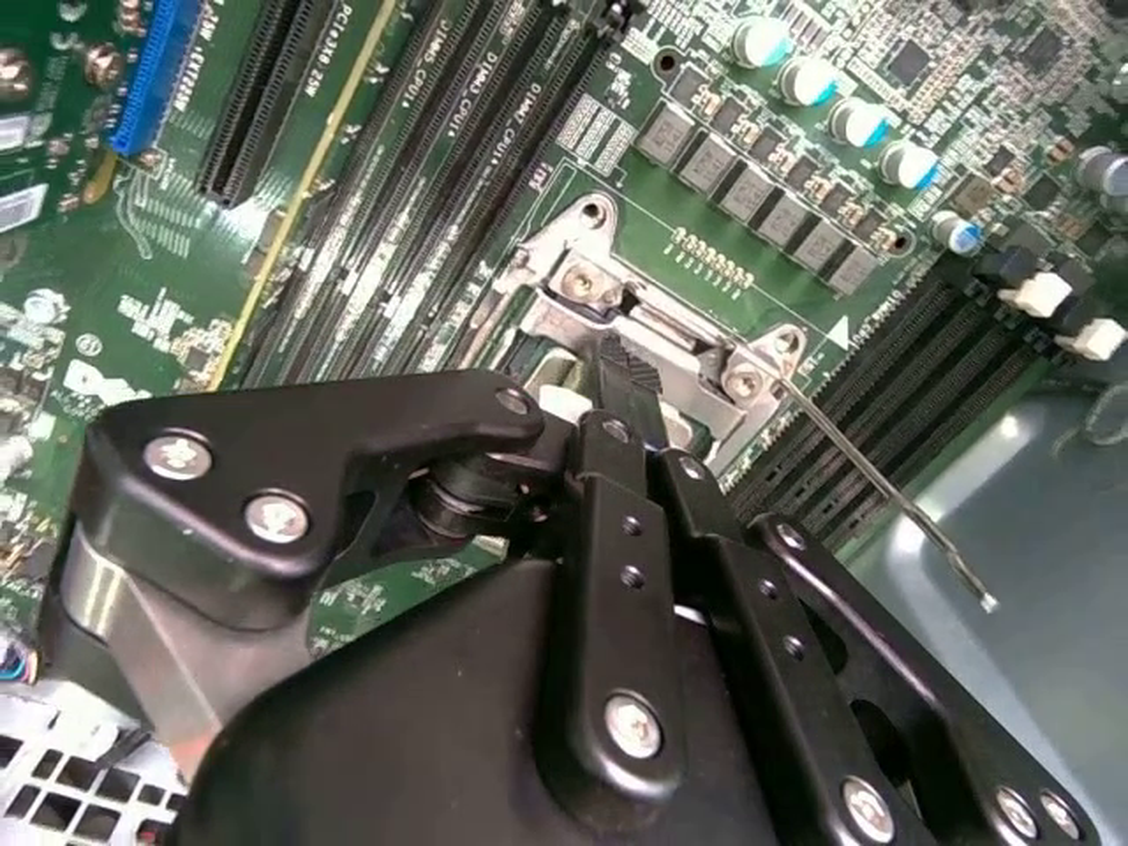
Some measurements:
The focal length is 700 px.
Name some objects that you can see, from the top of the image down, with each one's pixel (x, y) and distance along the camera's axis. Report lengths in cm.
blue connector slot: [171, 27]; 12.3 cm
silver cylindrical capacitor: [758, 41]; 12.7 cm
black PCIe slot: [279, 53]; 12.7 cm
silver cylindrical capacitor: [802, 80]; 13.1 cm
silver cylindrical capacitor: [855, 122]; 13.5 cm
silver cylindrical capacitor: [912, 166]; 13.9 cm
silver cylindrical capacitor: [1104, 170]; 14.3 cm
black PCIe slot: [471, 171]; 14.4 cm
black PCIe slot: [386, 185]; 14.4 cm
green motherboard: [196, 194]; 14.5 cm
black PCIe slot: [497, 198]; 14.7 cm
silver cylindrical capacitor: [957, 235]; 14.6 cm
white plastic connector: [1044, 293]; 14.3 cm
black PCIe slot: [307, 298]; 15.4 cm
black PCIe slot: [926, 307]; 16.0 cm
white plastic connector: [1100, 339]; 14.9 cm
black PCIe slot: [897, 395]; 17.2 cm
black PCIe slot: [936, 397]; 17.2 cm

